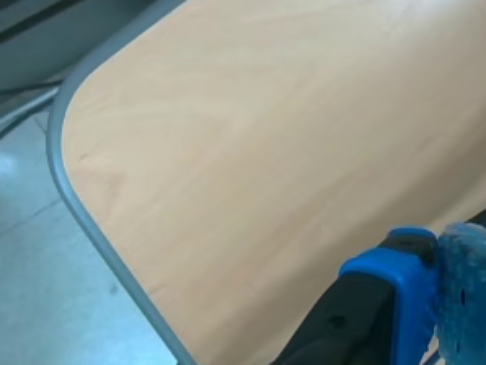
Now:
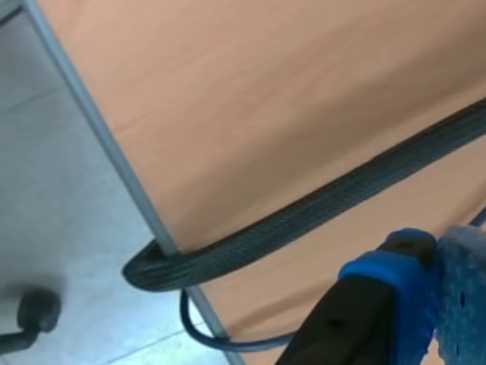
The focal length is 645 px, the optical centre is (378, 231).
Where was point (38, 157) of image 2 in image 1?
[7, 291]
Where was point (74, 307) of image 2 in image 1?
out of view
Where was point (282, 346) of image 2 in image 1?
out of view
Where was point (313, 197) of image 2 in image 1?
hidden
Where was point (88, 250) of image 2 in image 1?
out of view
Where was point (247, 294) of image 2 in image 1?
out of view
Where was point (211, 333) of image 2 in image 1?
out of view
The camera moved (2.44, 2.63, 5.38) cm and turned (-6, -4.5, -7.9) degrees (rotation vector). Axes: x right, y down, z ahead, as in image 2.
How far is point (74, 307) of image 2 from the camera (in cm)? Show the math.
Match in image 1: out of view, so can't triangulate
Depth ≈ 106.7 cm
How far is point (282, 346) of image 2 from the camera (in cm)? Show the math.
Match in image 1: out of view, so can't triangulate
Depth ≈ 32.5 cm
